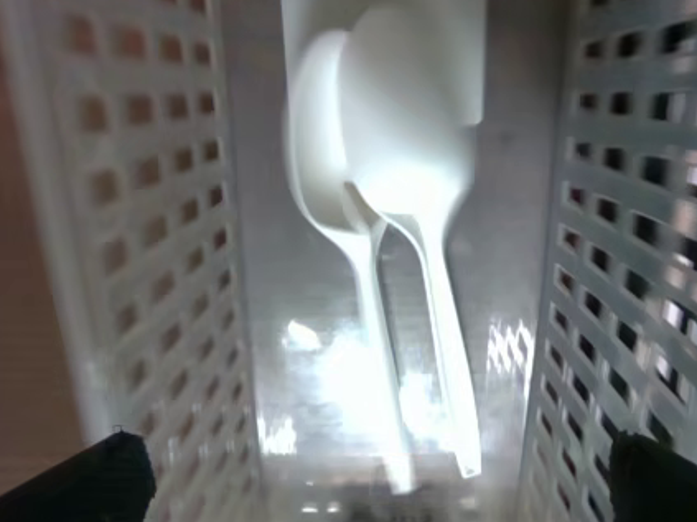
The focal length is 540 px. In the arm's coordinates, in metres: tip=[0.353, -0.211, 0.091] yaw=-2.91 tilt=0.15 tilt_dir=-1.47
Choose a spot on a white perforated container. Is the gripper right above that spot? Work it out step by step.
White perforated container: pixel (696, 53)
Where the gripper would land: (365, 288)
Error right in the image ≈ 0.065 m
Error up in the image ≈ 0.072 m
Image right, in the arm's axes = (cos(yaw), sin(yaw)) = (cos(-2.91), sin(-2.91)) = (-0.973, -0.230)
Image up, in the arm's axes = (-sin(yaw), cos(yaw)) = (0.230, -0.973)
Move = error right × image right + error up × image up = 0.065 × (-0.973, -0.230) + 0.072 × (0.230, -0.973) = (-0.047, -0.085) m
Goal = tip + move = (0.353, -0.211) + (-0.047, -0.085) = (0.306, -0.296) m
Distance to move = √((-0.047)² + (-0.085)²) = 0.097 m
Lined up (within 0.02 m)? 0.097 ≥ 0.02, so no
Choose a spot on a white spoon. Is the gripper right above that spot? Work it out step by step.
White spoon: pixel (333, 209)
Where the gripper would land: (365, 288)
Error right in the image ≈ -0.011 m
Error up in the image ≈ 0.027 m
Image right, in the arm's axes = (cos(yaw), sin(yaw)) = (cos(-2.91), sin(-2.91)) = (-0.973, -0.230)
Image up, in the arm's axes = (-sin(yaw), cos(yaw)) = (0.230, -0.973)
Move = error right × image right + error up × image up = -0.011 × (-0.973, -0.230) + 0.027 × (0.230, -0.973) = (0.017, -0.024) m
Goal = tip + move = (0.353, -0.211) + (0.017, -0.024) = (0.370, -0.235) m
Distance to move = √(0.017² + (-0.024)²) = 0.029 m
Lined up (within 0.02 m)? 0.029 ≥ 0.02, so no
